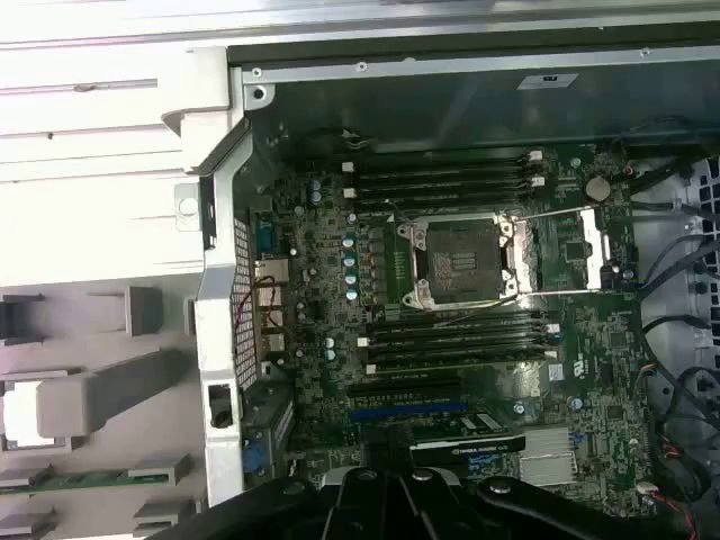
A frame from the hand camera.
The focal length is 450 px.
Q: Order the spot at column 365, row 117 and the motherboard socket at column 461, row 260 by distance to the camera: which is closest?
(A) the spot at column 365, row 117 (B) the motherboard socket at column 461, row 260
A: (A) the spot at column 365, row 117
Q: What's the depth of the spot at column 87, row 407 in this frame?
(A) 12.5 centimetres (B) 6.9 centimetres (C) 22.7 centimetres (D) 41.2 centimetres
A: (C) 22.7 centimetres
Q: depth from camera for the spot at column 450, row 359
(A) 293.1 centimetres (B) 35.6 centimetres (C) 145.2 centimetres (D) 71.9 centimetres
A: (B) 35.6 centimetres
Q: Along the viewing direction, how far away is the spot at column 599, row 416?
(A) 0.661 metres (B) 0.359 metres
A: (B) 0.359 metres
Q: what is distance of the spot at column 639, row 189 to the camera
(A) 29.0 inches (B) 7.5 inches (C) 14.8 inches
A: (C) 14.8 inches
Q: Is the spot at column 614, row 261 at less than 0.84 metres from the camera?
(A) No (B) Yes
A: (B) Yes
